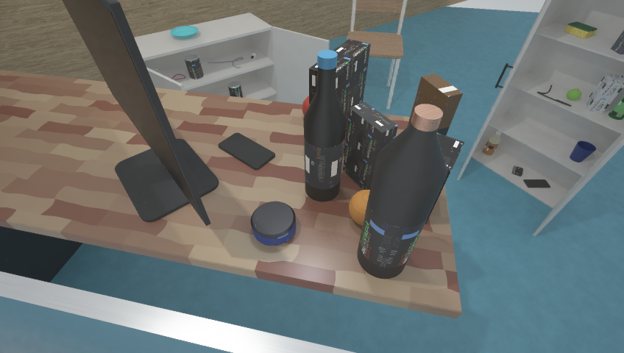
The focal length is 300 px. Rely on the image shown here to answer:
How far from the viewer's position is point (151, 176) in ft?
2.22

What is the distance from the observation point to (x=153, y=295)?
4.678 feet

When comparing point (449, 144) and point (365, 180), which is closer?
point (449, 144)

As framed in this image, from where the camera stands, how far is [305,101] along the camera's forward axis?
2.634 feet

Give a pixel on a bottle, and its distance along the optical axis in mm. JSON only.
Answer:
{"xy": [324, 133], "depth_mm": 509}

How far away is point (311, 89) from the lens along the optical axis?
622 mm

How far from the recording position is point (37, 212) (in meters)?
0.62

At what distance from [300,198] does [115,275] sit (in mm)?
1349

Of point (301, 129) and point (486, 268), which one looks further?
point (486, 268)

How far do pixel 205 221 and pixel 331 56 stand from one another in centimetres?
31.8

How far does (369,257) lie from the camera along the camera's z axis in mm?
495

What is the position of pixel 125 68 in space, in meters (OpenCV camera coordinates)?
(-0.218, -0.127, 0.351)

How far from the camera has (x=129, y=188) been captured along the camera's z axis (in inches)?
25.66

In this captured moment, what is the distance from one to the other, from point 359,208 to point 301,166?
210mm

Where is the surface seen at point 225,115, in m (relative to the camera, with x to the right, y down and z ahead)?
(-0.247, -0.173, 0.859)

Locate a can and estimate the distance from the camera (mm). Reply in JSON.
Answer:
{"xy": [273, 223], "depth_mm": 559}

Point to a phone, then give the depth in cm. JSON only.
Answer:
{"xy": [246, 151], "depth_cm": 74.0}

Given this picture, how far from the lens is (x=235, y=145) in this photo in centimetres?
75.4

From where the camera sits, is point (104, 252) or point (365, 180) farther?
point (104, 252)

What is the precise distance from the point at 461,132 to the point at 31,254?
268.1 cm
